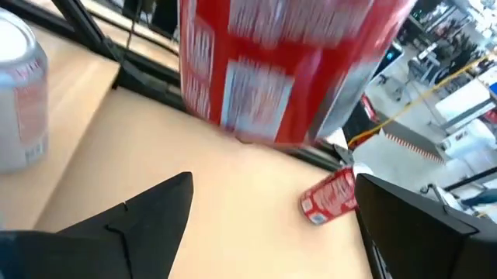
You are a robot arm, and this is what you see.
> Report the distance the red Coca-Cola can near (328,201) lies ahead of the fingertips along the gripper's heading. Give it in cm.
24.3 centimetres.
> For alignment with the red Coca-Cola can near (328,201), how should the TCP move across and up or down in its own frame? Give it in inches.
Right 4.5 inches; down 6.8 inches.
